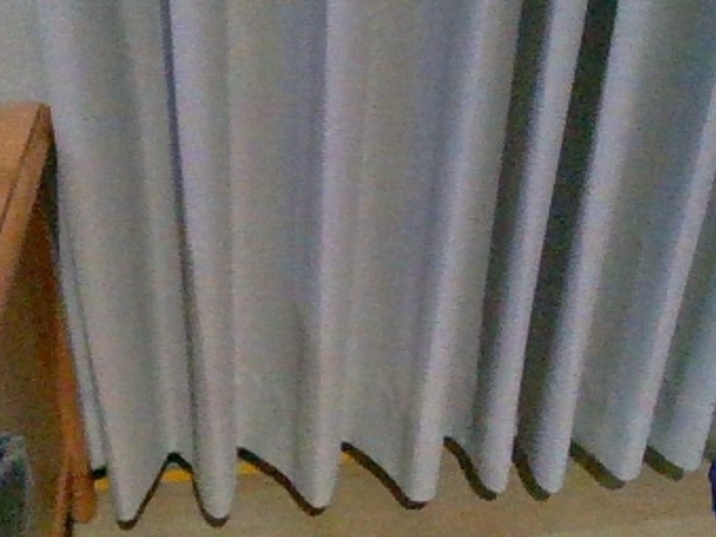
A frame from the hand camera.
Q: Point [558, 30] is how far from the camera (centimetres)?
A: 74.1 centimetres
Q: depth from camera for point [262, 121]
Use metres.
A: 0.791 metres
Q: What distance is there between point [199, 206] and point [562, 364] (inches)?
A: 17.6 inches
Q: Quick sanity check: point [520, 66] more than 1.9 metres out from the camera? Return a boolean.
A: false
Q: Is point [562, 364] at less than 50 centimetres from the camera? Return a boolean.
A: false
